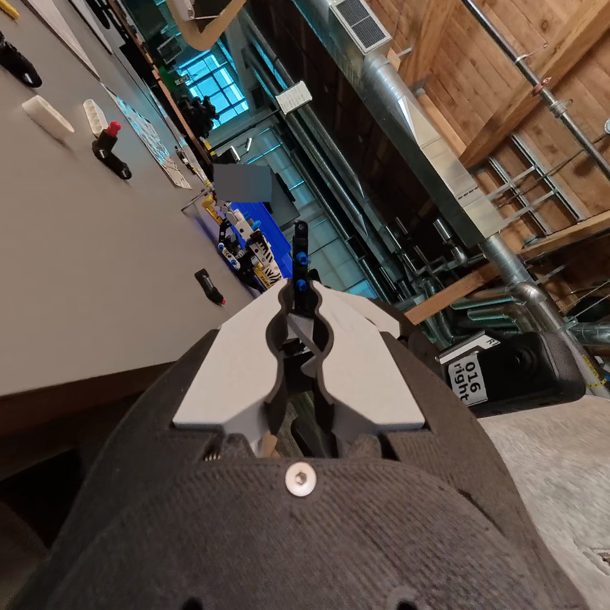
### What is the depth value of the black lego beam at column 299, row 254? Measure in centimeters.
14.5cm

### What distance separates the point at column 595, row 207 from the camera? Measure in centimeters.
229.6cm

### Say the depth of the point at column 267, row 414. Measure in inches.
2.7in

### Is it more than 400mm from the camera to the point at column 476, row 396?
no

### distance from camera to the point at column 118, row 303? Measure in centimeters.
9.7cm

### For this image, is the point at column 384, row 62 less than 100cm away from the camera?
no

